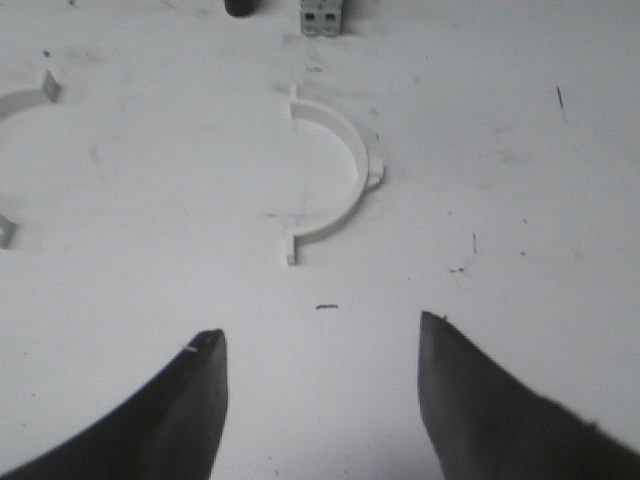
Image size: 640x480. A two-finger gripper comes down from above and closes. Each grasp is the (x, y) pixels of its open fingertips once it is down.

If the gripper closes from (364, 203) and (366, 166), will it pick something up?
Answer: No

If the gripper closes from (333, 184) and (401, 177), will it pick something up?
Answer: Yes

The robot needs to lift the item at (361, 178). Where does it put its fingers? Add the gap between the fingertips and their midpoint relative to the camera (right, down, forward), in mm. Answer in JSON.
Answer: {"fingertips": [[342, 176], [395, 177]], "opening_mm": 41, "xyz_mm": [41, -40, 382]}

